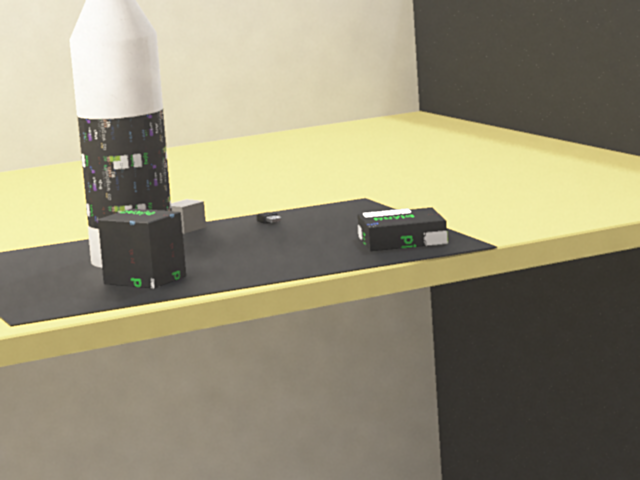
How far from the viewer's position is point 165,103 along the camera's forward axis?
2.814m

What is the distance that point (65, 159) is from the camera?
2.762 metres

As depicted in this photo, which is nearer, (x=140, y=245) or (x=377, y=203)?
(x=140, y=245)

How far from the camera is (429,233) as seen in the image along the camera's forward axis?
2076mm

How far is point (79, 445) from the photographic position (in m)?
2.837

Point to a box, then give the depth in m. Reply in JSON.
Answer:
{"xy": [402, 228], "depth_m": 2.071}

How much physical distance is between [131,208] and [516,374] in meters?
0.949

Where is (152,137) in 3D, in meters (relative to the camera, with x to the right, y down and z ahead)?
(-0.170, -0.104, 2.063)

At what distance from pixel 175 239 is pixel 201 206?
9.72 inches

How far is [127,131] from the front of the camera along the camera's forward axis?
2047 mm

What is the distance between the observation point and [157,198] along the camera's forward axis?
81.70 inches

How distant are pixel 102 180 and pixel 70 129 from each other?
71.3cm

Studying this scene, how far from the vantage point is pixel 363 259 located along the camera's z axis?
80.24 inches

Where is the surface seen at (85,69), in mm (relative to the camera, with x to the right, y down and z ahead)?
(-235, -171, 2043)

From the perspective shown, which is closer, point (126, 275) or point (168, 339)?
point (126, 275)

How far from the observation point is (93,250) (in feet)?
6.872

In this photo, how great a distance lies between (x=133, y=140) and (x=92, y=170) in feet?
0.179

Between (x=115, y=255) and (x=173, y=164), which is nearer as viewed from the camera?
(x=115, y=255)
